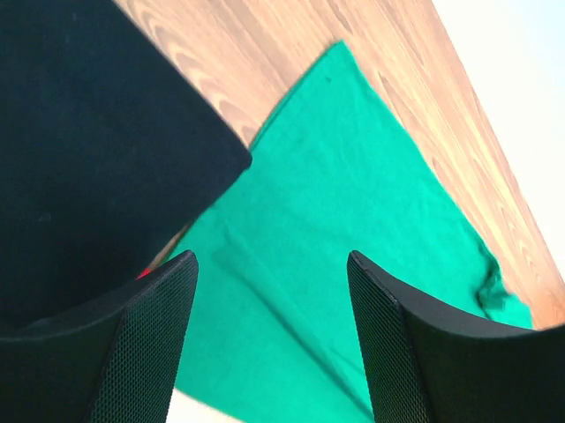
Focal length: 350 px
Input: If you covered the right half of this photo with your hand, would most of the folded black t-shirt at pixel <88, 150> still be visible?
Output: Yes
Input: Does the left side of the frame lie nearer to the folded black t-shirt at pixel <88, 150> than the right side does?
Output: Yes
